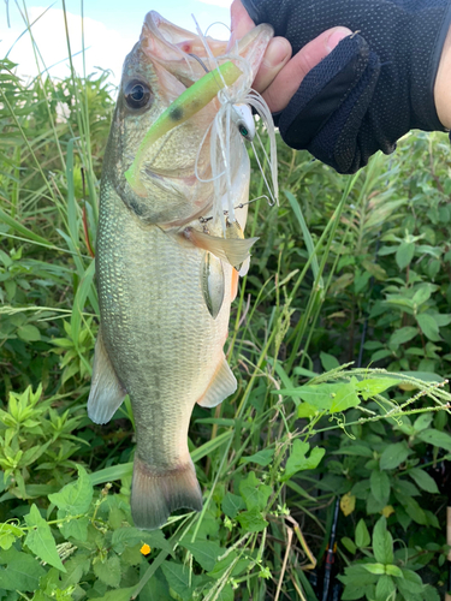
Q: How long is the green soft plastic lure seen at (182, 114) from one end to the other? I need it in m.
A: 0.100 meters
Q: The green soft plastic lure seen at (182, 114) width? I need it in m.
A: 0.014 meters
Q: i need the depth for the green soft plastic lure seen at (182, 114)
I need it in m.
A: 0.427 meters
